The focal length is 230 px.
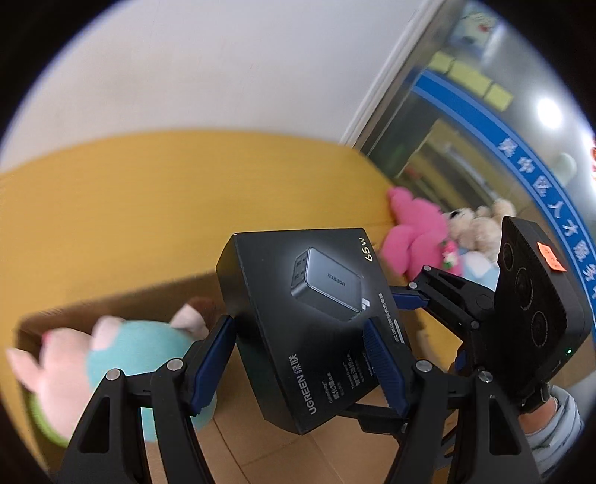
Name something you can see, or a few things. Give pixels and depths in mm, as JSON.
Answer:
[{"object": "black charger box", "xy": [309, 320], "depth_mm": 108}, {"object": "yellow table", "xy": [130, 209], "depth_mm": 269}, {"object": "pink plush", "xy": [414, 235], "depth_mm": 414}, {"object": "beige plush", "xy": [481, 223], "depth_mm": 397}, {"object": "open cardboard carton", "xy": [261, 439], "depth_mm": 169}]

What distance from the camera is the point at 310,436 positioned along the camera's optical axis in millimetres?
187

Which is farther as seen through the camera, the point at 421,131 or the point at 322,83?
the point at 421,131

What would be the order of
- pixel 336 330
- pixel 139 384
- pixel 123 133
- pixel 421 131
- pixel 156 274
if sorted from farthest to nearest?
pixel 421 131 → pixel 123 133 → pixel 156 274 → pixel 336 330 → pixel 139 384

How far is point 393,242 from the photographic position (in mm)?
404

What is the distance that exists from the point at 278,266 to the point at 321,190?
40.5cm

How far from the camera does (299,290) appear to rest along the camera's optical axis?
106 mm

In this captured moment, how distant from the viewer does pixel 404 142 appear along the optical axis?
68.9cm

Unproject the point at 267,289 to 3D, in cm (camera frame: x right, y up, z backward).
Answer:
(-1.5, -1.5, -10.4)

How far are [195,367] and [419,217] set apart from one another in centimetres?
48.8

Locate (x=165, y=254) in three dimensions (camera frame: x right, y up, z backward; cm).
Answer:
(-17.1, 0.2, -25.7)

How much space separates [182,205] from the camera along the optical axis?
0.312 m

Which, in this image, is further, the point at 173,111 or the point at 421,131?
the point at 421,131

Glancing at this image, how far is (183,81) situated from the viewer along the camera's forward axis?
34.2cm

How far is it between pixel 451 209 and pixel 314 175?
479 mm

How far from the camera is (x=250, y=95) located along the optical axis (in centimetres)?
46.1

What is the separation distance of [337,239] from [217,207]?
0.258 meters

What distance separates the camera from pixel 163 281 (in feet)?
0.775
